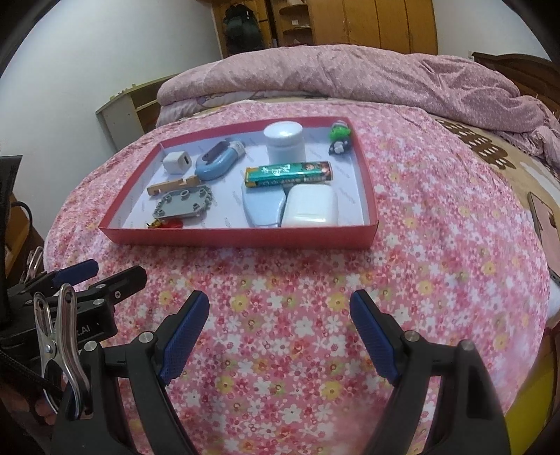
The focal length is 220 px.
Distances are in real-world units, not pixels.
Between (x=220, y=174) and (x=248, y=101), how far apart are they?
0.38 meters

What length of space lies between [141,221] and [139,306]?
0.11m

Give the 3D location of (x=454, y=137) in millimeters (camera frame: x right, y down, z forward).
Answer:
(331, -188, 279)

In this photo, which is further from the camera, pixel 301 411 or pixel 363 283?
pixel 363 283

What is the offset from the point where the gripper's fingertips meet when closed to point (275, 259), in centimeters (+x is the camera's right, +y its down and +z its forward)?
(-0.5, -1.8, 3.7)

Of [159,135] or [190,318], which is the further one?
[159,135]

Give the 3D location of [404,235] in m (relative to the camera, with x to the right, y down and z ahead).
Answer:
(0.103, 0.000, 0.159)

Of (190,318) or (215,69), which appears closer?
(190,318)

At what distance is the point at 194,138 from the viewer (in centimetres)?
27.4

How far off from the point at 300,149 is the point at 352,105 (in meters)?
0.33

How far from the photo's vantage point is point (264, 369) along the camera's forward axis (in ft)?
0.40

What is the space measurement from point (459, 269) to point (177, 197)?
0.28 metres

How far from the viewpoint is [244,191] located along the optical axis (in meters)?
0.20

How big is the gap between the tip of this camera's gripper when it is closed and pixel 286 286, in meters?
0.02

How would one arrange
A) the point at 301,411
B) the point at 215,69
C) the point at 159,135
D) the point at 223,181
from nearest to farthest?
the point at 301,411 → the point at 223,181 → the point at 159,135 → the point at 215,69

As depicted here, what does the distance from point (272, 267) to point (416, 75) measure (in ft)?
2.33

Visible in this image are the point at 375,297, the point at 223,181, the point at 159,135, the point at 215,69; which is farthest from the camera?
the point at 215,69

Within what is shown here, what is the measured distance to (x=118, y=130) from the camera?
3.599ft

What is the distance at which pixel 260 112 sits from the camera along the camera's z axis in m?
0.42

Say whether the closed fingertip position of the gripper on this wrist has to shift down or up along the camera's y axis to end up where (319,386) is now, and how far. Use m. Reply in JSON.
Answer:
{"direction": "down", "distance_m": 0.058}

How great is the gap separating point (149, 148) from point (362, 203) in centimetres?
47.4

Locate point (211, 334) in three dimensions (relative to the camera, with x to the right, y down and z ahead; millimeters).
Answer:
(-50, 71, 139)

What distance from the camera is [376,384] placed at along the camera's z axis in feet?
0.34

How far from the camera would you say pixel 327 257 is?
16.1 cm

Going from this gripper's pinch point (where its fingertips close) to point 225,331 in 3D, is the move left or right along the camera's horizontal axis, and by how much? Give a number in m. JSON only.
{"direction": "left", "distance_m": 0.040}

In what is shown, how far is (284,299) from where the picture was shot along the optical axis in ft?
0.48

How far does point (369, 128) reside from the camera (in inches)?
10.30
